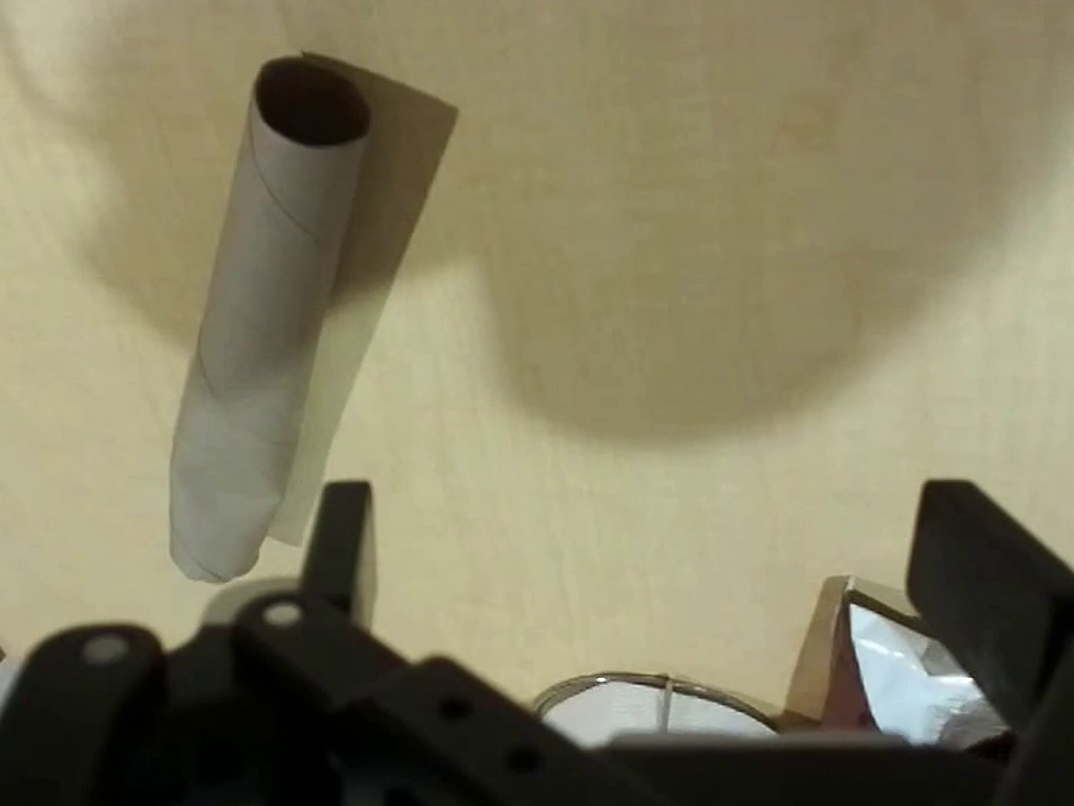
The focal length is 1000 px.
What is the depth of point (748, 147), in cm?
31.5
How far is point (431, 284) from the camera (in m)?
0.385
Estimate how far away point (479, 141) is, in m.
0.337
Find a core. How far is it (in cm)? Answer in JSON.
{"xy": [251, 349], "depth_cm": 38.1}
